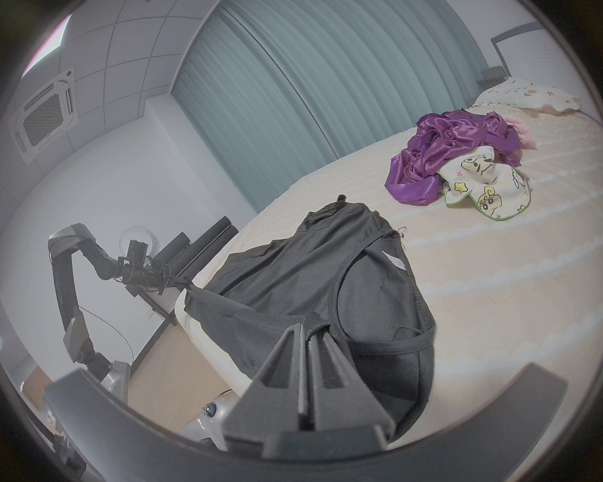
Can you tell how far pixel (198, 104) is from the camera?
167.7 centimetres
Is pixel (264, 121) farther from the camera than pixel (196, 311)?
yes
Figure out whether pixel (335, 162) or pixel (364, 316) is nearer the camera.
pixel (364, 316)
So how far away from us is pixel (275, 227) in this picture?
61.1 centimetres
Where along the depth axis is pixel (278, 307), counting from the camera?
22.9 centimetres
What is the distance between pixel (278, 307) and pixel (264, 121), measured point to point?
203.5 centimetres
